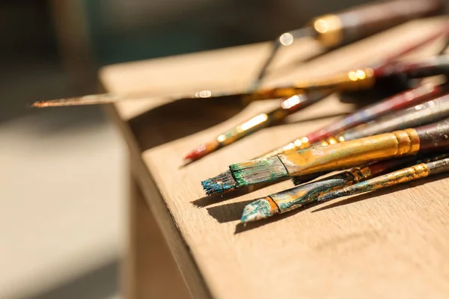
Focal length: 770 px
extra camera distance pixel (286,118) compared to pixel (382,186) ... 1.9 in
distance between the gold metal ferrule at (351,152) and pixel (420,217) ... 1.1 in
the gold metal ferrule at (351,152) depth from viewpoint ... 9.2 in
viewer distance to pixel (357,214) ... 8.9 in
